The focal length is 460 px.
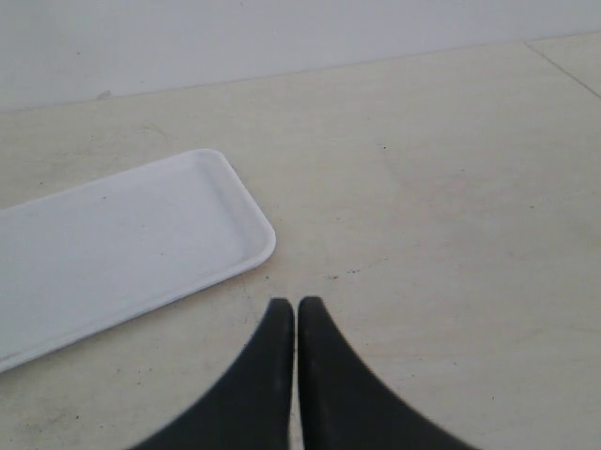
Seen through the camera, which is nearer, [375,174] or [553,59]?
[375,174]

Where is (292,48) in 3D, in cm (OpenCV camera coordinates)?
(-0.8, -21.3, 62.5)

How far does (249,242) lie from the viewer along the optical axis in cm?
38.0

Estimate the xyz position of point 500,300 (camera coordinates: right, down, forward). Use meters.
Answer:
(0.135, 0.063, 0.311)

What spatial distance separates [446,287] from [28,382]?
0.284 metres

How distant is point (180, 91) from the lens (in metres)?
0.639

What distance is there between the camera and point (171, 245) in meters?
0.389

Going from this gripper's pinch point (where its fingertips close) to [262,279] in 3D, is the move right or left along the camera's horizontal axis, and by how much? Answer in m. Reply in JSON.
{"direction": "left", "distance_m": 0.027}

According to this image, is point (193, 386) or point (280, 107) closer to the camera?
point (193, 386)

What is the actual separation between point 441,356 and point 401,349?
24 mm

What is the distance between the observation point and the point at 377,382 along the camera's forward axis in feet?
0.256

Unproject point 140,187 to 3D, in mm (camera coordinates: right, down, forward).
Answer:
(-157, -19, 461)

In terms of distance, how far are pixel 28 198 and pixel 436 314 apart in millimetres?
404

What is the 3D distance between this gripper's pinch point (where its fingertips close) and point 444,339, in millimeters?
202

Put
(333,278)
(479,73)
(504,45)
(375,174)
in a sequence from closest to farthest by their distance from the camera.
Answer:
(333,278) < (375,174) < (479,73) < (504,45)

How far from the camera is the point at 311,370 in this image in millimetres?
82

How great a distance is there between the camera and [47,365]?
0.310m

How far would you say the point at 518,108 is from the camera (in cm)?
50.5

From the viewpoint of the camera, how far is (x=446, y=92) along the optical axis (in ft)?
1.809

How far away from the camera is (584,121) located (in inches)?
18.49

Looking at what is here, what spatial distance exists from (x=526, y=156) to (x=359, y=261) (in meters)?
0.205

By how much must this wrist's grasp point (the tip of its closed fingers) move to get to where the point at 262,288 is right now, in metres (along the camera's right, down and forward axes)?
(-0.026, 0.029, 0.221)

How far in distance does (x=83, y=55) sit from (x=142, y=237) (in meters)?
0.341

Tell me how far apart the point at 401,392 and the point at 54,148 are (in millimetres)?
474

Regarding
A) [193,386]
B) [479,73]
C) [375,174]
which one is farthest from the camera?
[479,73]

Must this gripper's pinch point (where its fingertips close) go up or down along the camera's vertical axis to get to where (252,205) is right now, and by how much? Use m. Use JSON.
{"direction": "up", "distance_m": 0.032}
